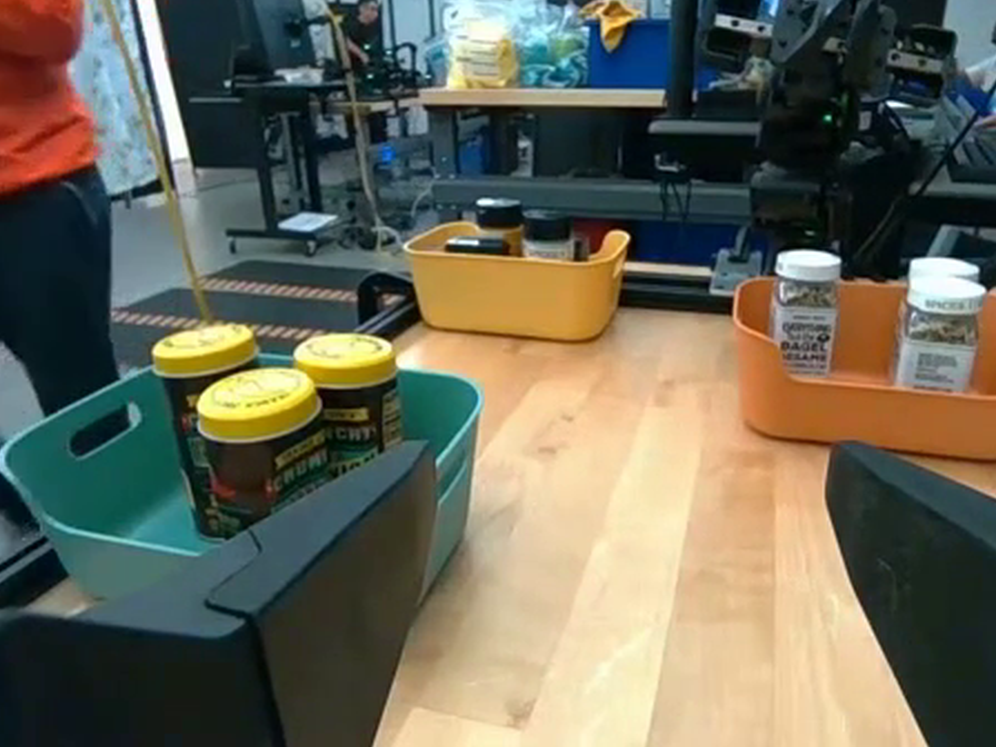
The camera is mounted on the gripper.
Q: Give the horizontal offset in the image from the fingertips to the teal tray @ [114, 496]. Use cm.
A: 25.1 centimeters left
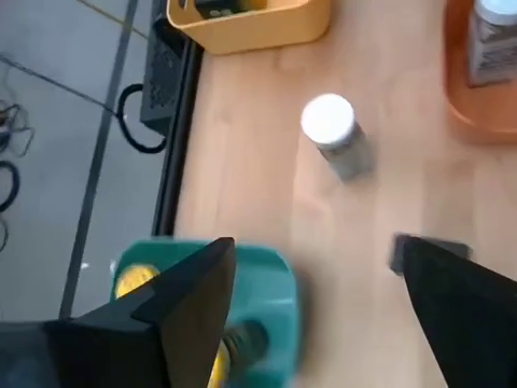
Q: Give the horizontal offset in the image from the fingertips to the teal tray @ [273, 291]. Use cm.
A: 2.4 centimeters left
